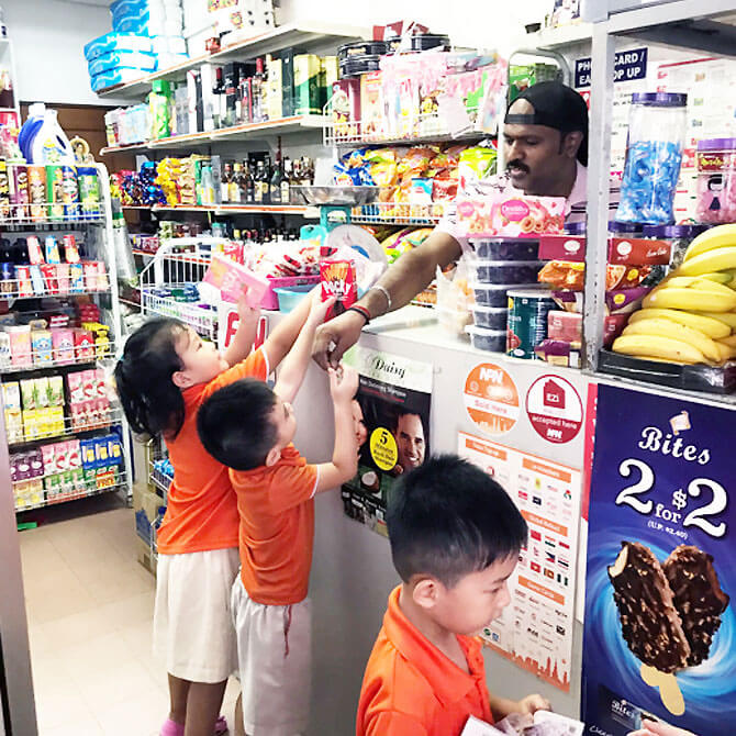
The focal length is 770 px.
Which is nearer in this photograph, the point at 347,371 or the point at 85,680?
the point at 347,371

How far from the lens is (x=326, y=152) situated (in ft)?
16.5

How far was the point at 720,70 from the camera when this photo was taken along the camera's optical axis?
252cm

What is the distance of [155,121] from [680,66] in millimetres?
4736

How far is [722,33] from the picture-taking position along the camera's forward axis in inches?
54.7

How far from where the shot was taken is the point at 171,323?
221 centimetres

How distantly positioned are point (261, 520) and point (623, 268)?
1.16 meters

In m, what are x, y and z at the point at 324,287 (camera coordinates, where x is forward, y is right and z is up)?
(1.99, -0.11, 0.21)

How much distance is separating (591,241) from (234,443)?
984mm

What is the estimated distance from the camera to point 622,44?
1249 millimetres

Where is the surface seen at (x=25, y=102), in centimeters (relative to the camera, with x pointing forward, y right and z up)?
(734, -326, 253)

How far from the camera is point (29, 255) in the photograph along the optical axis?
4.75 m

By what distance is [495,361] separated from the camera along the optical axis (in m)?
1.50

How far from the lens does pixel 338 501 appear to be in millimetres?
2086

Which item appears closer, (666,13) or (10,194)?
(666,13)

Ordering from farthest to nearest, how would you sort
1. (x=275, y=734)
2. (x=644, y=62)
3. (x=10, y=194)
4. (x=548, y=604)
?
(x=10, y=194)
(x=644, y=62)
(x=275, y=734)
(x=548, y=604)

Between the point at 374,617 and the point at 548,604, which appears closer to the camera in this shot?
the point at 548,604

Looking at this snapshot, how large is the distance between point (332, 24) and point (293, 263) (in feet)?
8.10

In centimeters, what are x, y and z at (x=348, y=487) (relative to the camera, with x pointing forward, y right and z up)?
(203, -5, -31)

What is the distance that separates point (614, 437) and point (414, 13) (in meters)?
3.63

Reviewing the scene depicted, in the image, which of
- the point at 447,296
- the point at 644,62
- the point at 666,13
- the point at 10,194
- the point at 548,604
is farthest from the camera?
the point at 10,194

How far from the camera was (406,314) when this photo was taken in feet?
6.95

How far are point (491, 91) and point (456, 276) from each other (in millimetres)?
1665
